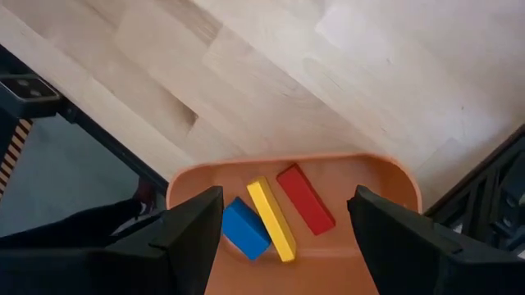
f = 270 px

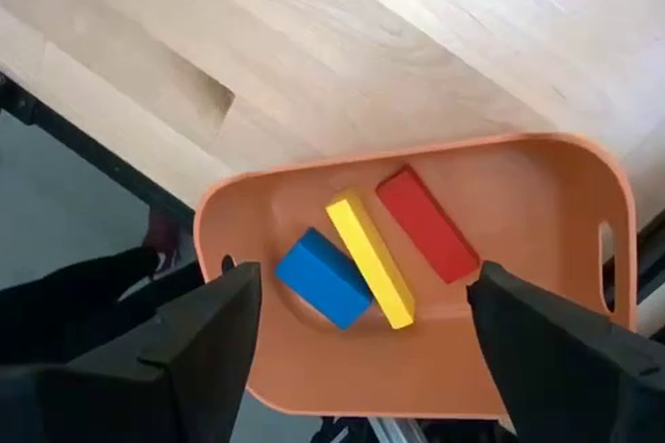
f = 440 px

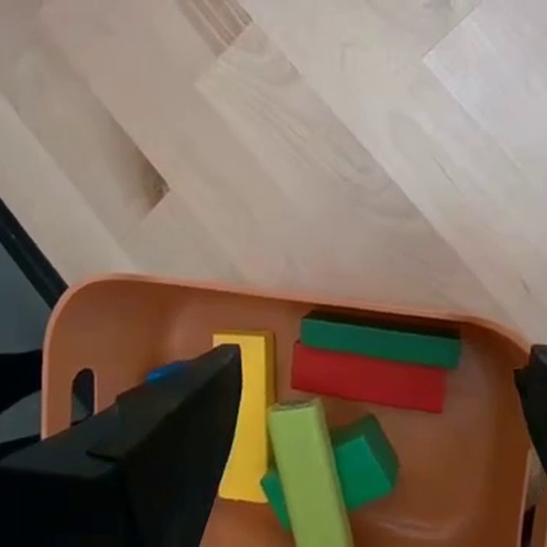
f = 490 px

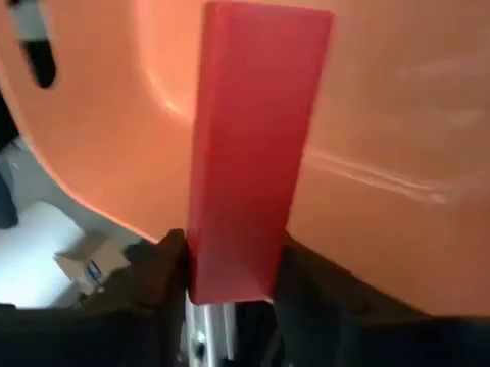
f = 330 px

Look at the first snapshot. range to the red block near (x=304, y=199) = 27.5 centimeters.
